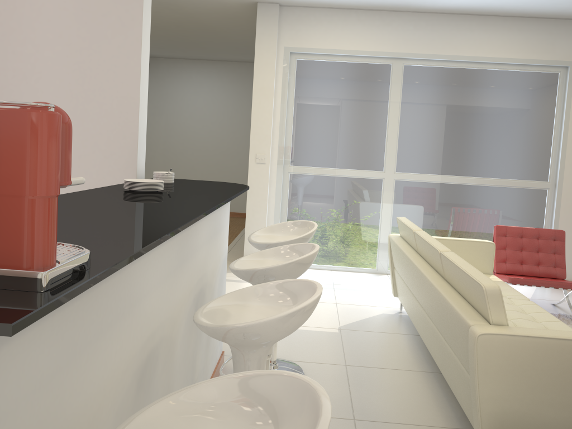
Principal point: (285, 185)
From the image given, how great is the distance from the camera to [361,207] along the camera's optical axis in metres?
6.12

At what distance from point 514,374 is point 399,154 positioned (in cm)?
410

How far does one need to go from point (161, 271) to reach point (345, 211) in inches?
177

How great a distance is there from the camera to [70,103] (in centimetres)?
326

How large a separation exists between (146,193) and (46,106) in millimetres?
1711

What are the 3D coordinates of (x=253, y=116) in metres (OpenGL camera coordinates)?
(-0.39, 0.83, -5.96)

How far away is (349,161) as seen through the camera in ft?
20.0

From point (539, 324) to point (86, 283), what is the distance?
3.15 meters

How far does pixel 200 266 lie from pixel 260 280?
36 cm

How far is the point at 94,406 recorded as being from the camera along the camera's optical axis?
1.27 m

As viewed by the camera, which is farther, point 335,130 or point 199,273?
point 335,130

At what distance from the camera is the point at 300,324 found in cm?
161

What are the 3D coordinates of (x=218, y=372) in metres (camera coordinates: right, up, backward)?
(-0.43, -1.19, -3.16)

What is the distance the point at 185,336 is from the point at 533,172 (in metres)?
5.17

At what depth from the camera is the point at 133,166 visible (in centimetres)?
326

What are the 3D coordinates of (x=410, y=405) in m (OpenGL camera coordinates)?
(0.75, -1.32, -2.95)

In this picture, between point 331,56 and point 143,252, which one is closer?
point 143,252

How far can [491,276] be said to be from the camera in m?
4.49

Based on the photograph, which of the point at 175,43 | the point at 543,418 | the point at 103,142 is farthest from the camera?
the point at 175,43

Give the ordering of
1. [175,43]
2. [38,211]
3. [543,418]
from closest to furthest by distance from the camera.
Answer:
[38,211], [543,418], [175,43]

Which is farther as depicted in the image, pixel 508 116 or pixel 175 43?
pixel 175 43

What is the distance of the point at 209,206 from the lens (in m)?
2.17

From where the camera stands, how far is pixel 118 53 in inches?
127
